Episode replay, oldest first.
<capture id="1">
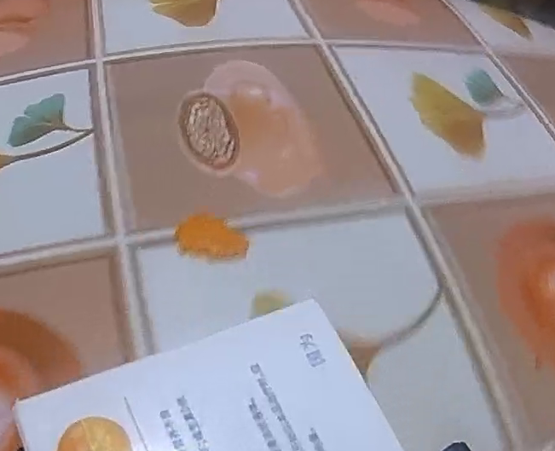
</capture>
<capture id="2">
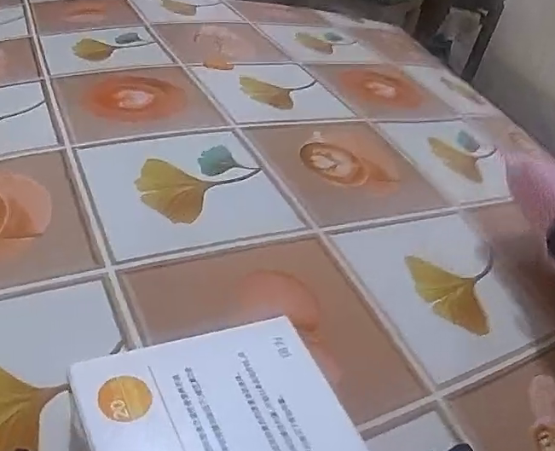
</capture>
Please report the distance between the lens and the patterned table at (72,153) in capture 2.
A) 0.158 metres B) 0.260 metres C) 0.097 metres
B
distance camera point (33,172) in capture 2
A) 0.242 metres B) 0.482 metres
A
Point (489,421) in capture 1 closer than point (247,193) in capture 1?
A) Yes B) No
A
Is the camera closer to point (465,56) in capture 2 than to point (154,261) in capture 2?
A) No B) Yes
A
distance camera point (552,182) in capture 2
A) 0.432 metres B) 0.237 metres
B
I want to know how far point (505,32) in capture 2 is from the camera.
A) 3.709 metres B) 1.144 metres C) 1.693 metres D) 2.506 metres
C
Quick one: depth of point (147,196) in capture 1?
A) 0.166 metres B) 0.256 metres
A
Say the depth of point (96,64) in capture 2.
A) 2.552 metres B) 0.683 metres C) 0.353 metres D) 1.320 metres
C
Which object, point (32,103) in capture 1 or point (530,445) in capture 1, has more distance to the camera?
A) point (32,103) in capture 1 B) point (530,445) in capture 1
A
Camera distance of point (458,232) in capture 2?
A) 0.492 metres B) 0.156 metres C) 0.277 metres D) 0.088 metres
C
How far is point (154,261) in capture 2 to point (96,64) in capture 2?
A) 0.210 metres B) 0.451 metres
A
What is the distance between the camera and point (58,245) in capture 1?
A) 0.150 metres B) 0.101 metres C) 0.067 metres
A
